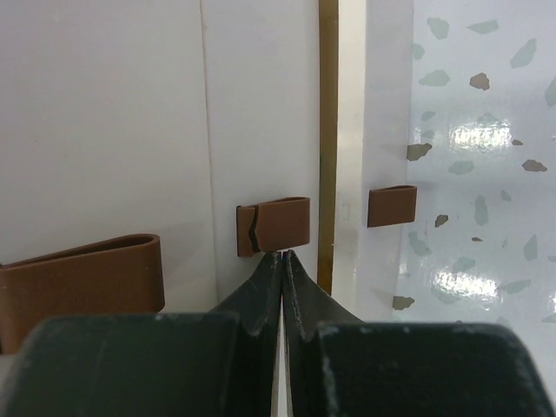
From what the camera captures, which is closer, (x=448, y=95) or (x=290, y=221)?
(x=290, y=221)

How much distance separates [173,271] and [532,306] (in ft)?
0.671

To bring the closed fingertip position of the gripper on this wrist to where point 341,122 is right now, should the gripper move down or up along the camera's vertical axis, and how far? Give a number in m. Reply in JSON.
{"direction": "up", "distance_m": 0.062}

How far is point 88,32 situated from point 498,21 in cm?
20.1

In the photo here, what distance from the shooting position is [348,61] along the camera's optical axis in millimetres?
159

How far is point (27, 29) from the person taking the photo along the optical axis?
8.2cm

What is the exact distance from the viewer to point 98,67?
93 millimetres

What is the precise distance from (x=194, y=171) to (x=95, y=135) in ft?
0.105

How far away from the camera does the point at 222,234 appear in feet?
0.423

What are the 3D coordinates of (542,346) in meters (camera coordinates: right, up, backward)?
(0.152, -0.078, -0.199)

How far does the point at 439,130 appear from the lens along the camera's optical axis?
0.211 meters

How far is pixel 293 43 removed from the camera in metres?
0.138

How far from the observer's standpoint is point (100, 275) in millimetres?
87

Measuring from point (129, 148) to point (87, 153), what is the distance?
0.037 ft

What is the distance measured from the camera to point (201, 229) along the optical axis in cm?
12.3

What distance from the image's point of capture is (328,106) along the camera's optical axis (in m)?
0.158

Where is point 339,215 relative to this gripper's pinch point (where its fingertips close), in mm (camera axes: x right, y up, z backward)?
(29, 17, -24)

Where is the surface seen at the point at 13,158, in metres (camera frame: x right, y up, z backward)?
(-0.068, 0.014, -0.084)

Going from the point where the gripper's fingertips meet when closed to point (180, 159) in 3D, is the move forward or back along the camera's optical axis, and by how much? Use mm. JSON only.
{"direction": "back", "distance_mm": 36}

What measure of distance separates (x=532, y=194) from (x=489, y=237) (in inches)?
1.31

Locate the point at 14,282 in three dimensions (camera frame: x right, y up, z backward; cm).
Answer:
(-6.2, -1.6, -7.7)

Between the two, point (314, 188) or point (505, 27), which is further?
point (505, 27)

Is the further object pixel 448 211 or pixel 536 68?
pixel 448 211

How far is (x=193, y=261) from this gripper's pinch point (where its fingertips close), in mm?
41

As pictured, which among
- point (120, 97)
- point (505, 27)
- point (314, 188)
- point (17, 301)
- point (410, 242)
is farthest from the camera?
point (410, 242)

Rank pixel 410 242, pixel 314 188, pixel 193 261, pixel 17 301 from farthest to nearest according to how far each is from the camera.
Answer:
1. pixel 410 242
2. pixel 314 188
3. pixel 193 261
4. pixel 17 301

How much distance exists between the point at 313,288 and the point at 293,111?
0.260ft
